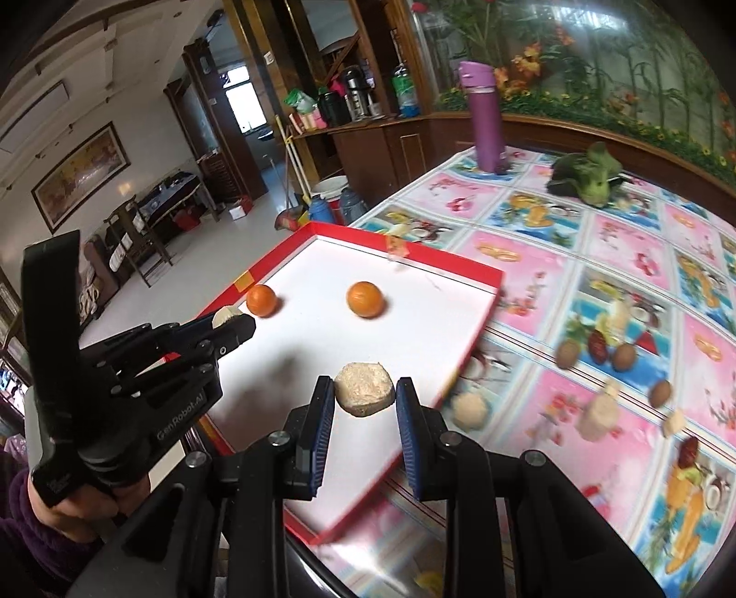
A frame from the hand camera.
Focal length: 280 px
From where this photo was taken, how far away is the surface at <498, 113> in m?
~0.367 m
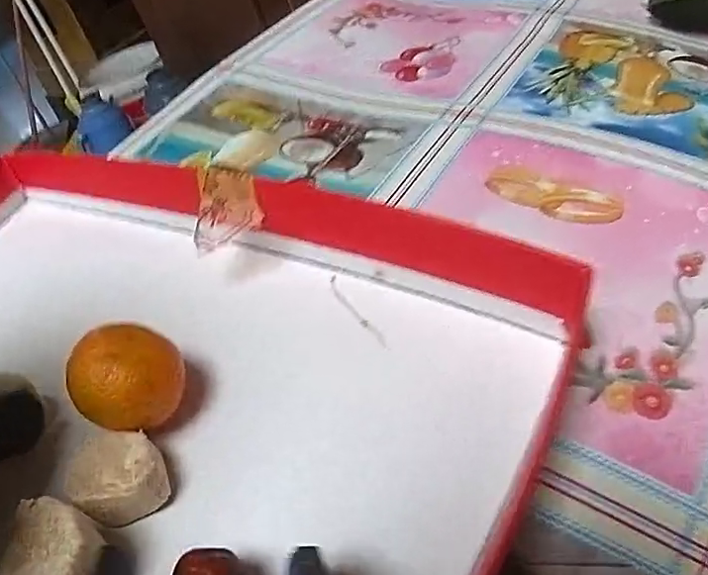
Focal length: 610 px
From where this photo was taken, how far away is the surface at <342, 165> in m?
~0.253 m
